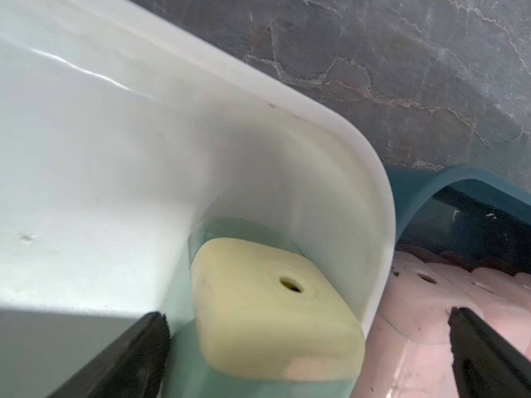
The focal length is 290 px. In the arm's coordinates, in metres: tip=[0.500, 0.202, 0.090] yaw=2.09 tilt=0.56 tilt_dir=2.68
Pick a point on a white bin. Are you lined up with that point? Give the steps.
White bin: pixel (88, 132)
Where the gripper would land: (308, 334)
Error right in the picture ≈ -0.066 m
Error up in the picture ≈ 0.061 m
Picture right, in the arm's axes = (cos(yaw), sin(yaw)) = (cos(2.09), sin(2.09)) = (-0.496, 0.868)
Picture up, in the arm's axes = (-sin(yaw), cos(yaw)) = (-0.868, -0.496)
Move = error right × picture right + error up × picture up = -0.066 × (-0.496, 0.868) + 0.061 × (-0.868, -0.496) = (-0.020, -0.088) m
Goal = tip + move = (0.500, 0.202) + (-0.020, -0.088) = (0.480, 0.114) m
Distance to move = √((-0.020)² + (-0.088)²) = 0.090 m
Lined up (within 0.02 m)? 0.090 ≥ 0.02, so no
